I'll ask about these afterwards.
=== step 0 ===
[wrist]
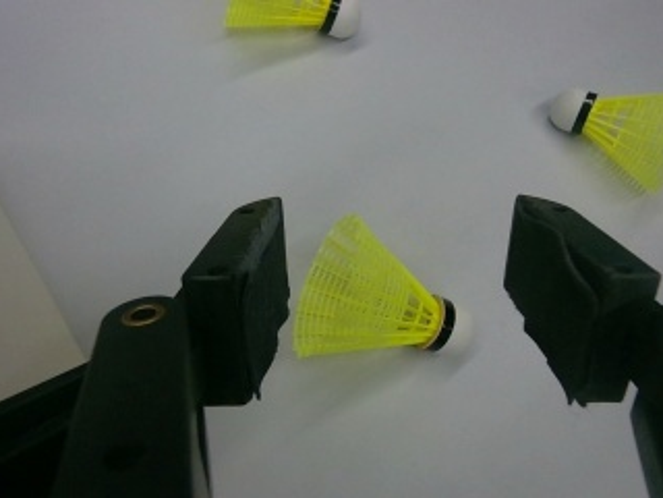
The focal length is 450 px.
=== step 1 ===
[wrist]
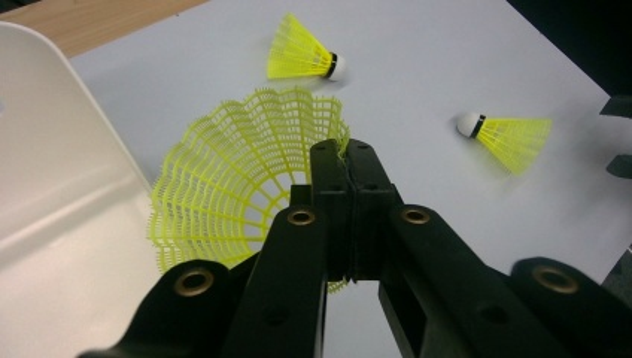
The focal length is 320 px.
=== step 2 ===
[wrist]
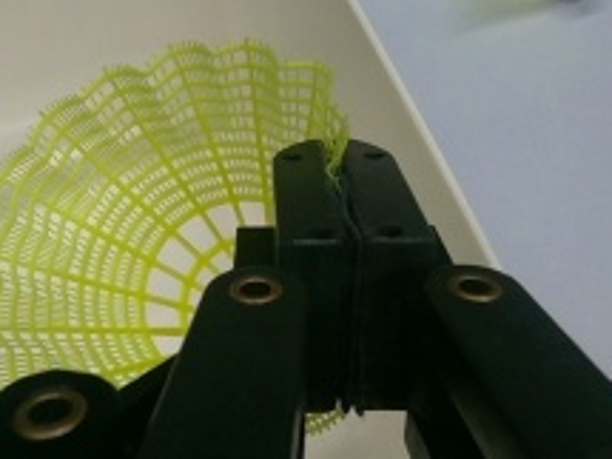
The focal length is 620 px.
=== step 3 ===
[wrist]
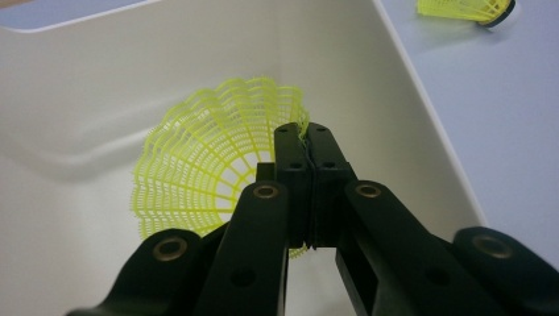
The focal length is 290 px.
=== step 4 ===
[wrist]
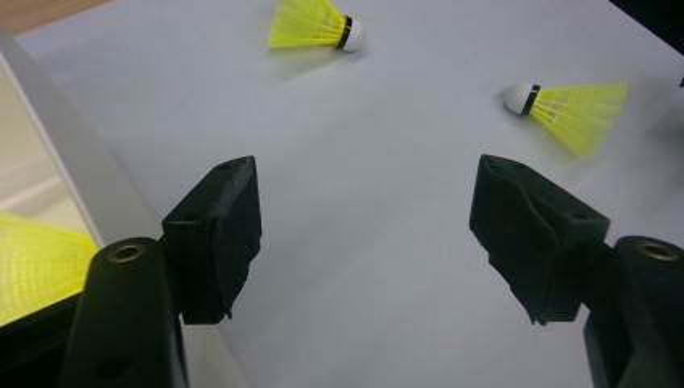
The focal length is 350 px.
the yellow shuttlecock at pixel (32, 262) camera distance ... 181 millimetres
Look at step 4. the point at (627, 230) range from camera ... 288 millimetres
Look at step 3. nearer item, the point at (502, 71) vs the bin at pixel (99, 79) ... the bin at pixel (99, 79)
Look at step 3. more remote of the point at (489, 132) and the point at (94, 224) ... the point at (489, 132)
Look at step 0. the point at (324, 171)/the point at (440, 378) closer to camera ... the point at (440, 378)
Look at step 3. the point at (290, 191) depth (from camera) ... 87 millimetres
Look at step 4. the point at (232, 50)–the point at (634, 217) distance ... 371 millimetres
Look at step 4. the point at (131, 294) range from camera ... 61 millimetres
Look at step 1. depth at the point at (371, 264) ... 88 millimetres
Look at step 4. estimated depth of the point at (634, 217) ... 294 millimetres
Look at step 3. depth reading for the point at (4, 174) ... 165 millimetres
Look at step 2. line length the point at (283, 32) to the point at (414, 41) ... 150 millimetres
